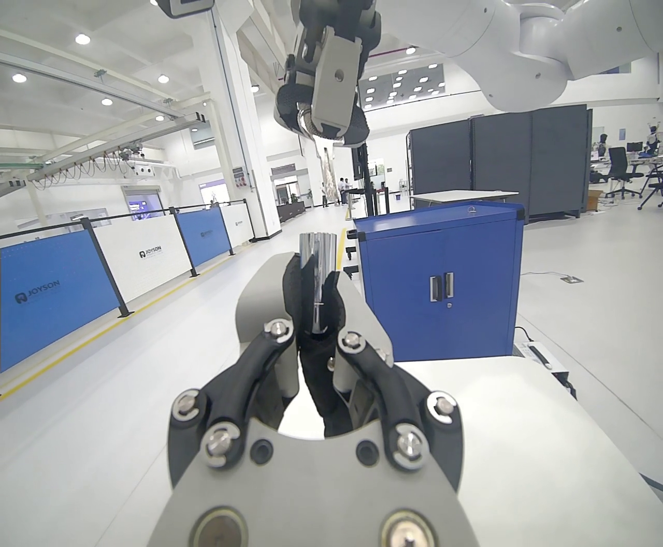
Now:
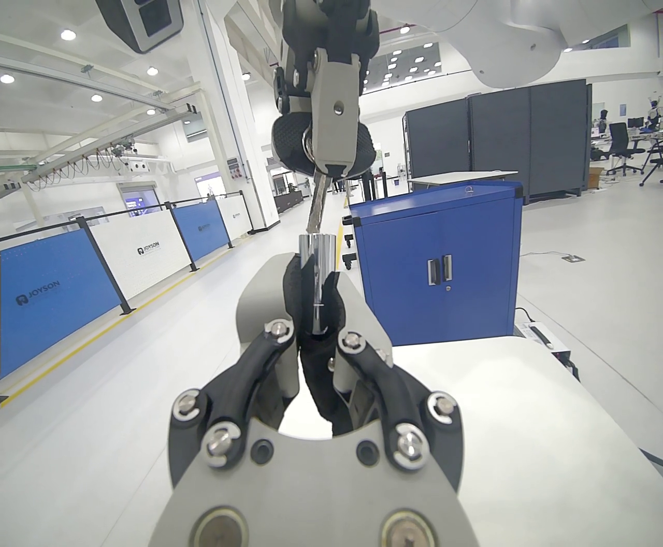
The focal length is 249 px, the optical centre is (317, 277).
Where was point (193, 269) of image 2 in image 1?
[194, 275]
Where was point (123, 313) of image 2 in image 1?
[120, 315]
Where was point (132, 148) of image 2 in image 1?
[140, 152]
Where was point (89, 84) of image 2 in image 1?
[100, 88]
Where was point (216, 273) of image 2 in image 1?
[216, 279]
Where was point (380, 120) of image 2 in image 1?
[383, 137]
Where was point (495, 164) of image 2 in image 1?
[496, 185]
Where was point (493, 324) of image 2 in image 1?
[493, 343]
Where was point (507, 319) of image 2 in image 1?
[507, 338]
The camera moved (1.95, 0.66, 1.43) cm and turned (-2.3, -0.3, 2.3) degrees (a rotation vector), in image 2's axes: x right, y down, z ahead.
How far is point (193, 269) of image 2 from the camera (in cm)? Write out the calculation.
Same point in image 1: (194, 275)
Lens distortion: small
Without the rotation = (194, 275) rotated by (2.3, 0.3, -2.3) degrees = (195, 270)
Disparity in x = 195 - 193 = 2 px, too small to triangulate
Depth by eye ≈ 413.0 cm
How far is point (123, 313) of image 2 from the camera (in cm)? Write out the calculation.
Same point in image 1: (120, 315)
Lens distortion: too large to triangulate
Depth by eye ≈ 291.8 cm
